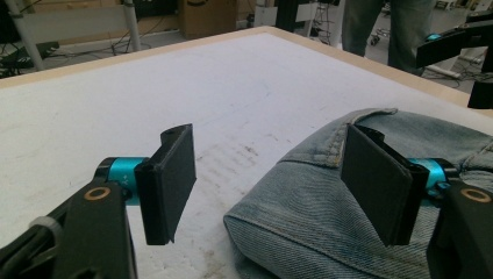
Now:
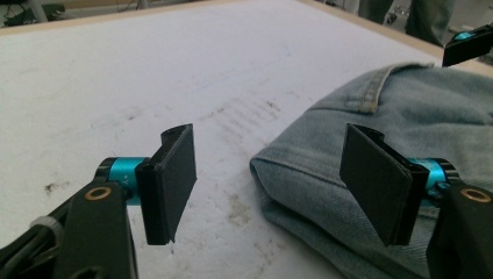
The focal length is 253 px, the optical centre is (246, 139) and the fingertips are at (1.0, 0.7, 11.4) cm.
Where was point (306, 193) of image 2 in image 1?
[274, 254]
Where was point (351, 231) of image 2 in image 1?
out of view
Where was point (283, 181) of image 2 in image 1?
[253, 240]
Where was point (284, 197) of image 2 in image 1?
[255, 256]
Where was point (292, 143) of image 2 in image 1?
[262, 200]
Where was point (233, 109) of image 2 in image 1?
[211, 157]
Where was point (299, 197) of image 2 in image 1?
[268, 257]
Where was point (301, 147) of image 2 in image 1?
[271, 203]
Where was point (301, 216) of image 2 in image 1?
[273, 275]
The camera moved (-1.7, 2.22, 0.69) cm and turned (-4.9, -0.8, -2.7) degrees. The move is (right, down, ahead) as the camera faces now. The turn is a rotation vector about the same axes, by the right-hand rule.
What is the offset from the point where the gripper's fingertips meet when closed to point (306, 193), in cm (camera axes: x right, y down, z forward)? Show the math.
Match in image 1: (274, 254)
Lens distortion: small
Without the rotation = (274, 254) rotated by (4.9, 0.8, 2.7) degrees = (272, 230)
Disparity in y = 230 − 193 = 37 px
Pixels from centre = 230 − 139 = 91 px
Depth = (focal length × move down − pixels from centre × move ahead) / disparity = (253 × 2.22 − 91 × 0.69) / 37 = (561.66 − 62.79) / 37 = 498.87 / 37 = 13.5 cm
Right of the camera = (x − centre x) × depth / focal length = (306 − 246) × 13.5 / 253 = 3.2 cm
Down from the camera = (y − centre y) × depth / focal length = (193 − 139) × 13.5 / 253 = 2.9 cm
Offset = (right, down, depth) − fingertips = (3.2, 2.9, 13.5) − (1.0, 0.7, 11.4) = (2.2, 2.2, 2.1) cm
Between the fingers? no
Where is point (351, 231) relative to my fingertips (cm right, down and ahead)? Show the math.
Match in image 1: out of view, so can't triangulate
Depth ≈ 10.6 cm
Right of the camera = (x − centre x) × depth / focal length = (351 − 246) × 10.6 / 253 = 4.4 cm
Down from the camera = (y − centre y) × depth / focal length = (231 − 139) × 10.6 / 253 = 3.9 cm
Offset = (right, down, depth) − fingertips = (4.4, 3.9, 10.6) − (1.0, 0.7, 11.4) = (3.4, 3.2, -0.8) cm
Between the fingers? no
